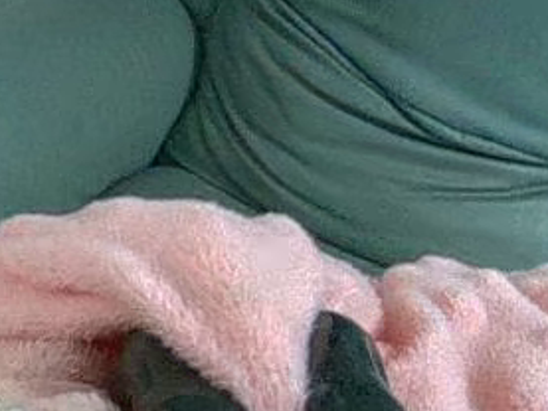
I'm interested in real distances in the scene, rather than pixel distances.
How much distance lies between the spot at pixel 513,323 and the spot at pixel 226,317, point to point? 6.3 cm
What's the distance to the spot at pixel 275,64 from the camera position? 93.4 cm
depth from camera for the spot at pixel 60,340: 9.5 cm
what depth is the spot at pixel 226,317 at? 8.5 cm
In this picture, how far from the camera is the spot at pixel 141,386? 7.8 cm
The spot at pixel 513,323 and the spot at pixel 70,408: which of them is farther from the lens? the spot at pixel 513,323
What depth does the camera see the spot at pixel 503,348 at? 12.2 cm
